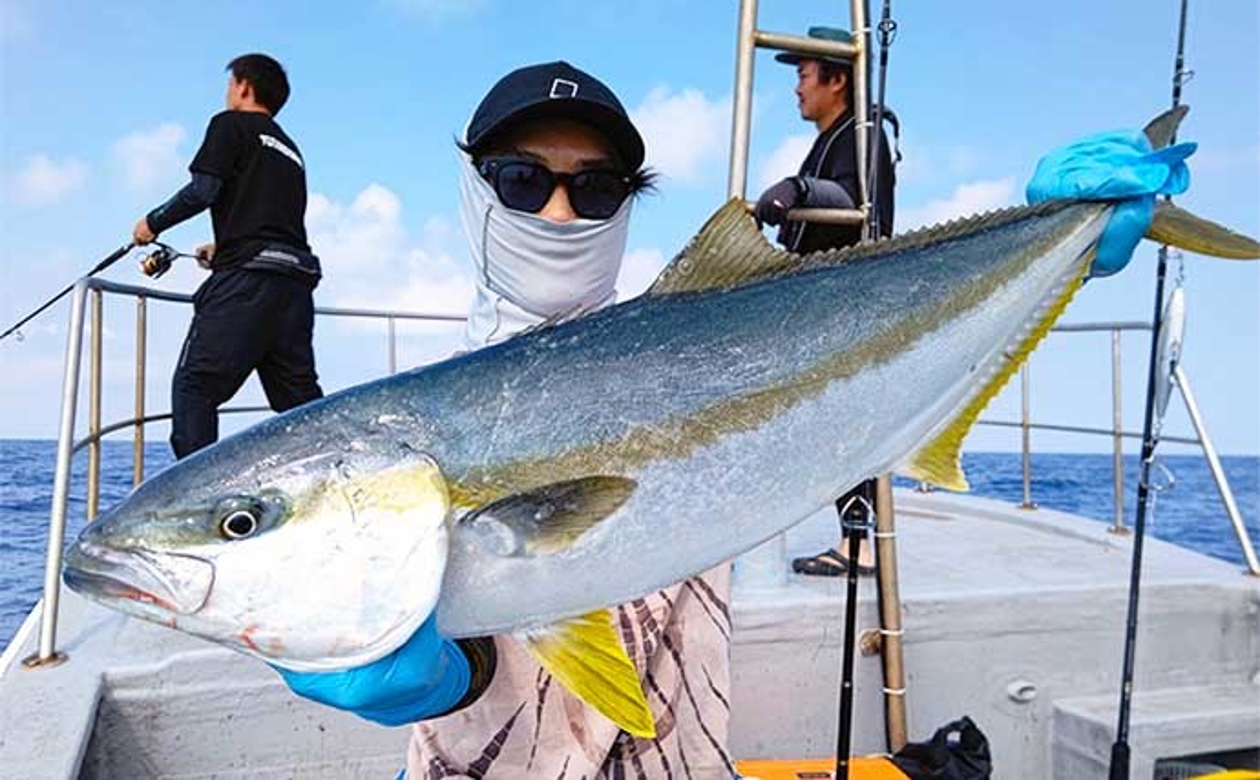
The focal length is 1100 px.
Let me know whether the blue glove located at 395,682 is farther from the camera than 80 inches.
[A] No [B] Yes
[A]
I'd like to know the distance between the blue glove located at 395,682 and the black cap located at 556,103.
[A] 35 inches [B] 22 inches
[B]
Give me the range from the camera to the black sunglasses.
[A] 69 inches [B] 42 inches
[B]
depth of the black cap
[A] 41 inches [B] 73 inches
[A]
Any idea how far the surface at 167,567 is from the black sunglasses located at 543,181?
[A] 20 inches [B] 13 inches
[A]
